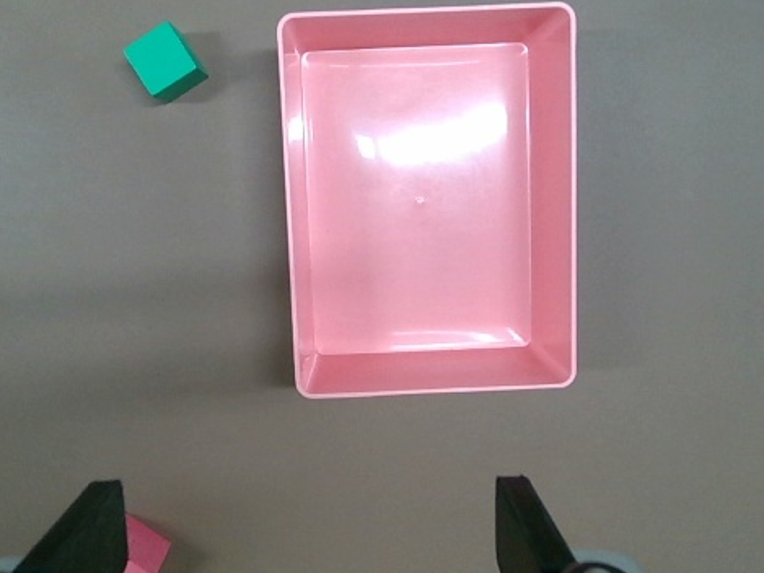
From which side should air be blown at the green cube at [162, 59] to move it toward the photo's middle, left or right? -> Left.
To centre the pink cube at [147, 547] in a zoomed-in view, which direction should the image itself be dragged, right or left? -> Right.
